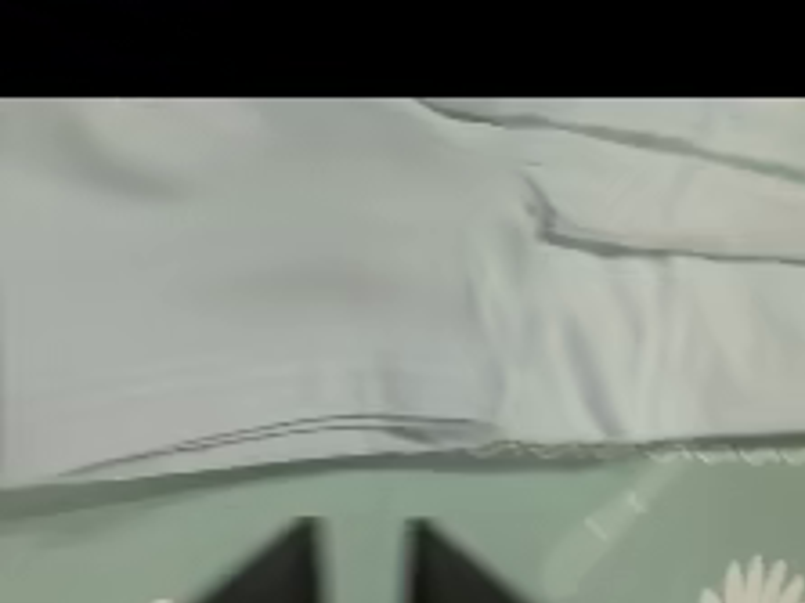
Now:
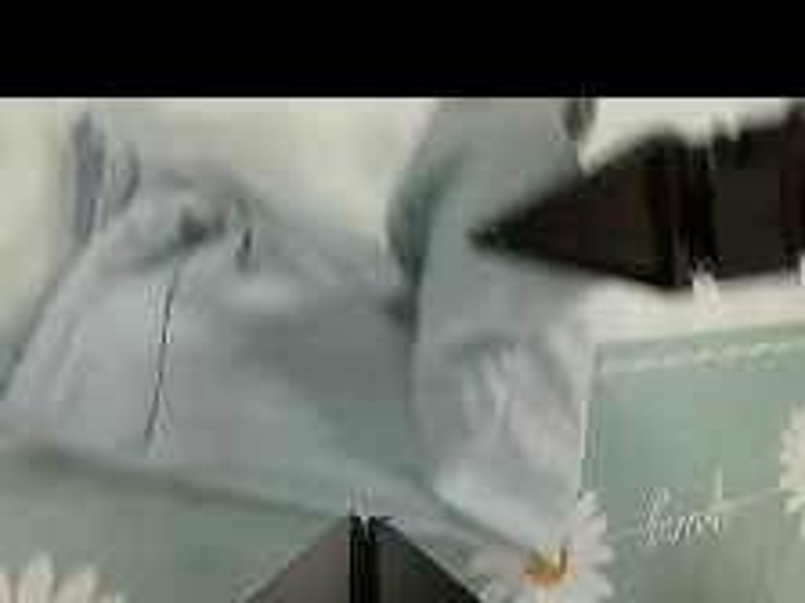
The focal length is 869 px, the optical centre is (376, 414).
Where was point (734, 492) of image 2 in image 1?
out of view
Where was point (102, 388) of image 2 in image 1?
[358, 384]
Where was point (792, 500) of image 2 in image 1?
out of view
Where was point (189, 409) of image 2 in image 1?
[445, 430]
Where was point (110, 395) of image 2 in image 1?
[364, 395]
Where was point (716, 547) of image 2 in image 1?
out of view
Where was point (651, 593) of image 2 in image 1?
out of view
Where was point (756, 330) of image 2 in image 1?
out of view
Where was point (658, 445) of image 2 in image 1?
out of view
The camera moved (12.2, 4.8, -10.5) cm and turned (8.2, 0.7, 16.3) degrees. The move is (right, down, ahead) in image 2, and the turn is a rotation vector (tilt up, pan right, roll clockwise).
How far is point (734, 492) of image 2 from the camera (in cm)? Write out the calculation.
Match in image 1: out of view, so can't triangulate
Depth by eye ≈ 64.2 cm
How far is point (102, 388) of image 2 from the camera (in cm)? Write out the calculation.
Match in image 1: (358, 384)
Lens distortion: small
Corrected for the turn = (358, 384) rotated by (-8.2, -0.7, -16.3) degrees = (357, 515)
Parallax in x = 357 - 102 = 255 px
Pixels from centre = 357 - 376 = -19 px
Depth = (focal length * move right - pixels from centre * move ahead) / parallax = (869 * 12.2 - (-19) * (-10.5)) / 255 = (10601.8 - 199.5) / 255 = 10402.3 / 255 = 40.8 cm
